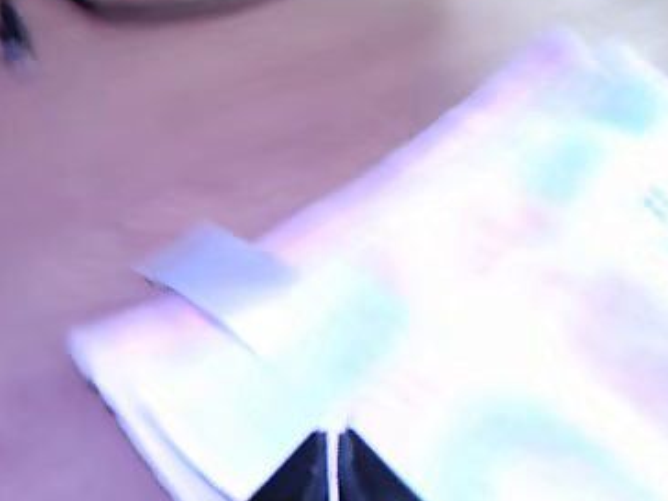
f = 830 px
### How far away does the surface at (92, 105) sit from the point where this was shot (inches)? Answer in a sentence.
The camera is separated from the surface at (92, 105) by 11.8 inches.

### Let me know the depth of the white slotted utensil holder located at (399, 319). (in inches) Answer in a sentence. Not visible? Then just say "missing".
missing

### Find the tea towel. Give the pixel, then the depth in inches. Not visible? Then just say "missing".
(569, 358), 9.9 inches

### Where in the image can you see the little pale tag? Not visible? Then just say "missing".
(217, 270)

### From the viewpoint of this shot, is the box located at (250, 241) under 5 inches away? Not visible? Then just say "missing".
missing

### Find the depth of the surface at (283, 19). (in inches) Answer in a sentence.
Along the camera's viewing axis, the surface at (283, 19) is 13.6 inches out.

